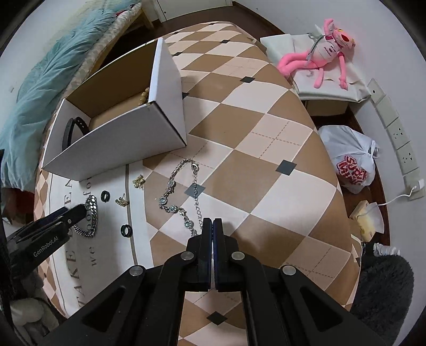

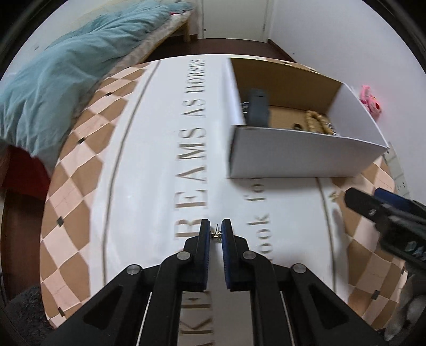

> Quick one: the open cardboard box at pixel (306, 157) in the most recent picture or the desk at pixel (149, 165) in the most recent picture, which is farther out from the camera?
The desk
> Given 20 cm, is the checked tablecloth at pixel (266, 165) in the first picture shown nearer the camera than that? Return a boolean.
True
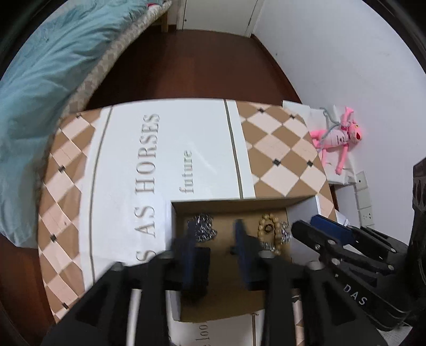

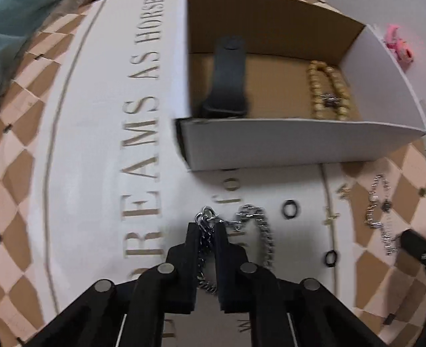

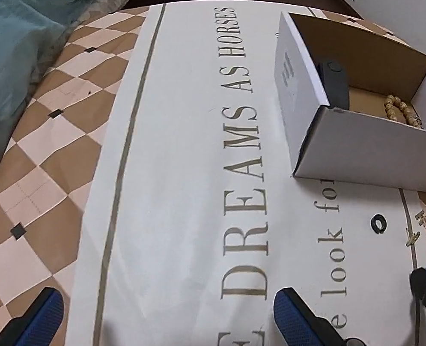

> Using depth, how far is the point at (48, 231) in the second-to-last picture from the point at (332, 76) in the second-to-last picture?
29.2 cm
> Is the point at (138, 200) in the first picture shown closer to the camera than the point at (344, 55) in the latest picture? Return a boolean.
True
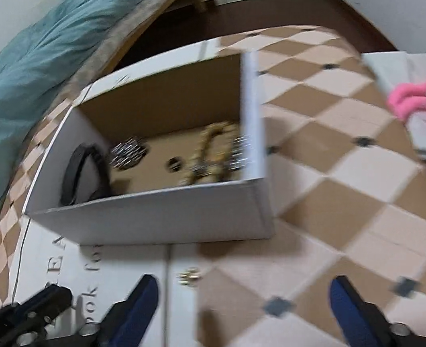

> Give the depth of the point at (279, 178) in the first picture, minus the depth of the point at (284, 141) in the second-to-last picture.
-6.7 cm
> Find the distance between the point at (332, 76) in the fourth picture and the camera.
16.4 cm
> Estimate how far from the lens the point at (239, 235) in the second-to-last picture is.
15.8 cm
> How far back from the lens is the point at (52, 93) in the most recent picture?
46.8 cm
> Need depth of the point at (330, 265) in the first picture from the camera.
9.3 cm
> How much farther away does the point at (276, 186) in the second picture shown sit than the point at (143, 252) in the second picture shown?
2.9 cm
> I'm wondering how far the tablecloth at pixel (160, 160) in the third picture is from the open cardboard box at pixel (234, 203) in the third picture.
13.0 cm
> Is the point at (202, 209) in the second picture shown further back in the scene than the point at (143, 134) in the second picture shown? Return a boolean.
False
